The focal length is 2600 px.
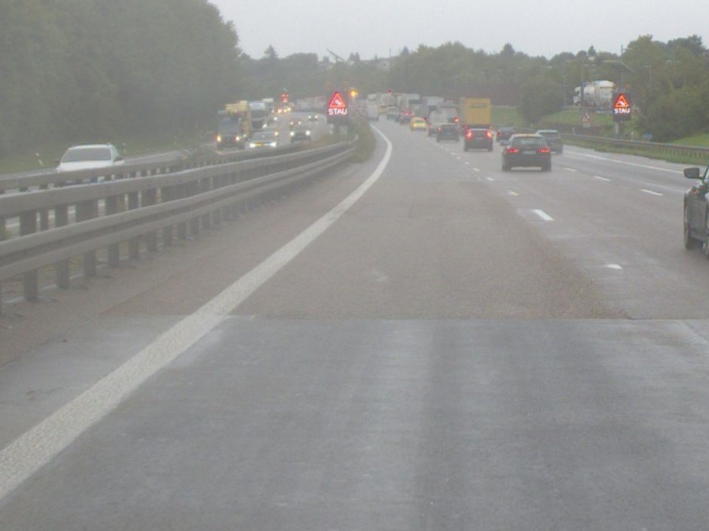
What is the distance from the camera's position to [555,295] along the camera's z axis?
22125 millimetres

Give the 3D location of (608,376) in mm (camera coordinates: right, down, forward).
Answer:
(1496, 649, 15299)

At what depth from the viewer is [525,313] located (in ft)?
66.1

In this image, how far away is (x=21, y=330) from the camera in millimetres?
18726

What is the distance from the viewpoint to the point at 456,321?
19197mm

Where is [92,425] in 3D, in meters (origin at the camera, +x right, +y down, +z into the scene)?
(-1.31, 0.79, 13.12)

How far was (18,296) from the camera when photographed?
21.6m

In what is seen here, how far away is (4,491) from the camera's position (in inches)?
416

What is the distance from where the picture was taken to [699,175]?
29.1 metres

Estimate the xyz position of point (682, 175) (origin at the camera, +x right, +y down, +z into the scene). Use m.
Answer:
(3.67, -1.01, 28.98)

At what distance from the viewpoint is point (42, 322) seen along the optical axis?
19.4 meters

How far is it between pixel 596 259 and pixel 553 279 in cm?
352

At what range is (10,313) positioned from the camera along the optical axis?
806 inches
